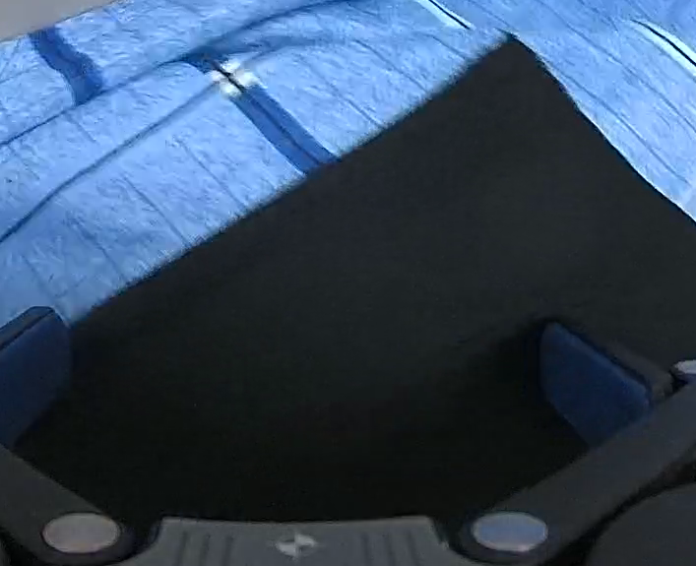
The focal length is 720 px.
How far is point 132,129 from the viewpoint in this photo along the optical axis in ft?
0.518

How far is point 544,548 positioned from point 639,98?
0.146 metres

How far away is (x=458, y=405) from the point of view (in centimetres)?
13.6

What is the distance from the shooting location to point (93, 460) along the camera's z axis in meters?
0.124

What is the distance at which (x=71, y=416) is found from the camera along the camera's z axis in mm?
125

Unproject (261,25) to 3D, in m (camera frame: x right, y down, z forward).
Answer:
(-0.022, -0.066, 0.178)

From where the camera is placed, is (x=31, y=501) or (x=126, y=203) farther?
(x=126, y=203)

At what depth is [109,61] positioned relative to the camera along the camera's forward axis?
0.536 feet

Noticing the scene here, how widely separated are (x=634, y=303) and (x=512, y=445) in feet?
0.131

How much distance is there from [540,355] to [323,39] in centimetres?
9.5

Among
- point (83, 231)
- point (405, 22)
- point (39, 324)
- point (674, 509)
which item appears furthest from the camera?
point (405, 22)

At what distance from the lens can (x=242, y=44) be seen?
17.5cm

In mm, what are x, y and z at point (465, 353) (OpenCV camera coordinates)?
(22, 14, 139)

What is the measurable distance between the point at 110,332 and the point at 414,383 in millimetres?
57

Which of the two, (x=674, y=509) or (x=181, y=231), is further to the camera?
(x=181, y=231)

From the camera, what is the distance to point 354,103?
168 mm

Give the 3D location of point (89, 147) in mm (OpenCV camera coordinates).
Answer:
(-58, -29, 154)

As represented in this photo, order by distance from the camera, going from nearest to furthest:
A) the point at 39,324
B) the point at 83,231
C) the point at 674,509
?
the point at 674,509 < the point at 39,324 < the point at 83,231

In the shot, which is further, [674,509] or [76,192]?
[76,192]

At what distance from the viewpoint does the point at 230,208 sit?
0.502 feet

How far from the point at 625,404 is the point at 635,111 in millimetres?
99

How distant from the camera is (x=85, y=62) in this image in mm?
162

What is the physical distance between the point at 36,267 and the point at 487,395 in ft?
0.302
